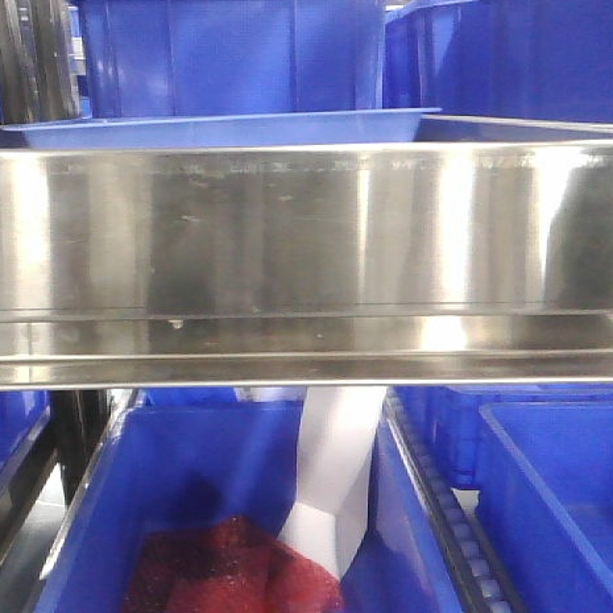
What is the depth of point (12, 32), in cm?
96.1
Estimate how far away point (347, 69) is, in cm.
72.5
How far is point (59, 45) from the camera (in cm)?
98.1
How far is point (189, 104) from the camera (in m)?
0.739
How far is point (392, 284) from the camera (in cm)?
26.1
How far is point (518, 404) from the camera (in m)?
0.926
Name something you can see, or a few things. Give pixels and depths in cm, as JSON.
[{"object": "dark metal shelf post", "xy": [28, 21], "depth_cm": 95.5}, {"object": "roller conveyor rail", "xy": [440, 502], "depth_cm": 97.7}]
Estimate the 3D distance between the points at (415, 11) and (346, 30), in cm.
19.0
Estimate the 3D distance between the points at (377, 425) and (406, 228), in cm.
59.7
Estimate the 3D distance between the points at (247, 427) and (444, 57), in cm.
55.4
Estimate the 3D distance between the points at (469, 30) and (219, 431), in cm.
62.0
